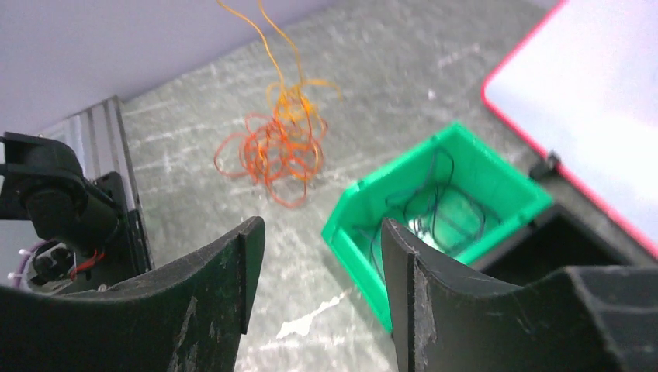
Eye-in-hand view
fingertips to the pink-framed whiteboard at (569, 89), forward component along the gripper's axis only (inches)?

9.3 inches

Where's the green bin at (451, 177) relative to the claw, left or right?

right

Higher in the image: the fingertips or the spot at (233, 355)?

the fingertips

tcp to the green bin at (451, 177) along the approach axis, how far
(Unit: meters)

0.174 meters

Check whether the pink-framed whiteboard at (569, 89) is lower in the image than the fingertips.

nope

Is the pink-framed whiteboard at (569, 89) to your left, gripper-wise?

nope

